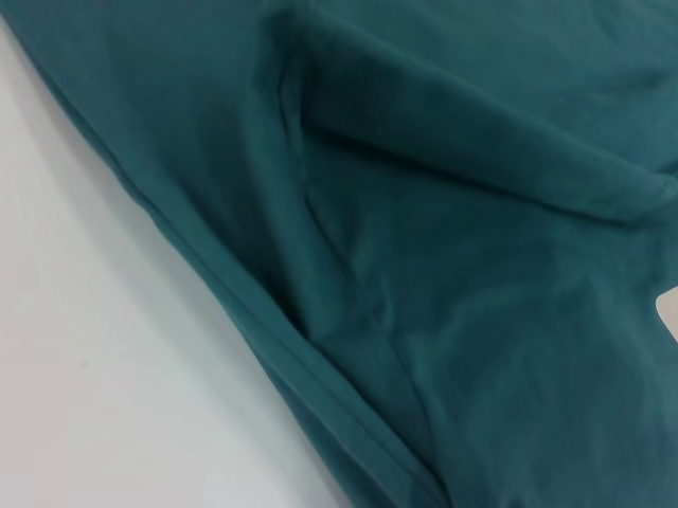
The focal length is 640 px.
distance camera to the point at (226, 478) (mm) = 205
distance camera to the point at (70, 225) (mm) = 222
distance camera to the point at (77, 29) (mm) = 250
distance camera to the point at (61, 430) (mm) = 195
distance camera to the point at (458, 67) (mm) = 307
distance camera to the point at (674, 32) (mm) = 375
